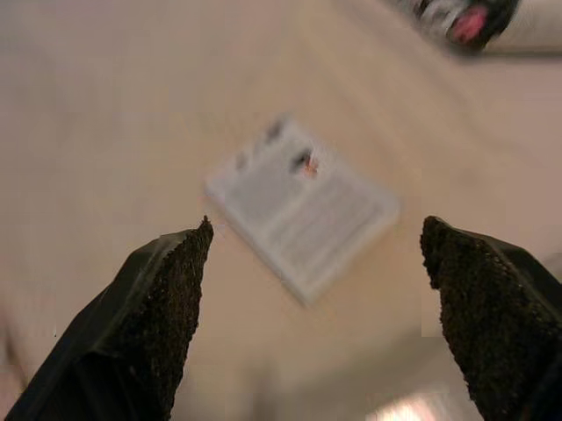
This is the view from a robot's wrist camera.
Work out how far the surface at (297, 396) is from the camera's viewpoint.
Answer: 326 mm
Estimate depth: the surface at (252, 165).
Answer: 434 mm
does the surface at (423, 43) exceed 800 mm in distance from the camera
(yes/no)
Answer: no
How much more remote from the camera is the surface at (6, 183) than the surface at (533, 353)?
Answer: 399 mm
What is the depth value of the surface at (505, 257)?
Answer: 74 mm
